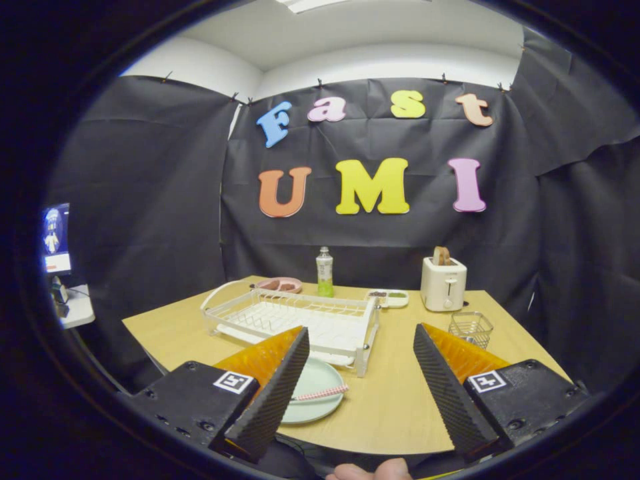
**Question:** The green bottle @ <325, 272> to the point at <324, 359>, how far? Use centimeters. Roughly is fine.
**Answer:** That's roughly 45 centimeters.

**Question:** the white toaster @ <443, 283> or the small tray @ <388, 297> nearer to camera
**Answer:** The white toaster is closest.

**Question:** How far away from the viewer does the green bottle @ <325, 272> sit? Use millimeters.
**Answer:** 784 millimeters.

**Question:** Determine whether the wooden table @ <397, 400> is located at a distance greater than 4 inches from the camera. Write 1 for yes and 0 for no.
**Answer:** 1

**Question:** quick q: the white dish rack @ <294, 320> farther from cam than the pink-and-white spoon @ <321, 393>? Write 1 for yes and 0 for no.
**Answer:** 1

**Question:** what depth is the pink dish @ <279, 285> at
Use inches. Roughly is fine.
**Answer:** Around 36 inches.

